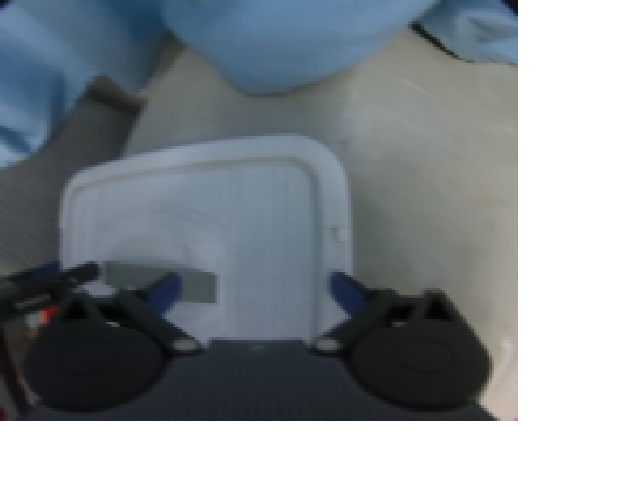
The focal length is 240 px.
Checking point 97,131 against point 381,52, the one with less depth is point 381,52.
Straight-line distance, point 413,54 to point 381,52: 4.4 cm.
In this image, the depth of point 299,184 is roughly 16.0 cm.
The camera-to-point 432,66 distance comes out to 18.2 cm.
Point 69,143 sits 37.5 cm from the camera.
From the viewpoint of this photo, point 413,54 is 19.0 cm away.
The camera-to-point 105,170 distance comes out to 19.8 cm.
